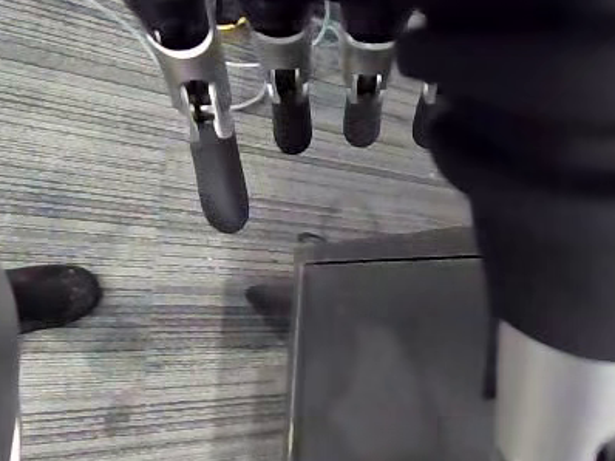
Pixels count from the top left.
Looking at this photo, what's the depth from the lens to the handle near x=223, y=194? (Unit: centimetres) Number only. 14.5
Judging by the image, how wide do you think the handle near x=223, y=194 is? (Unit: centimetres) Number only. 1.5
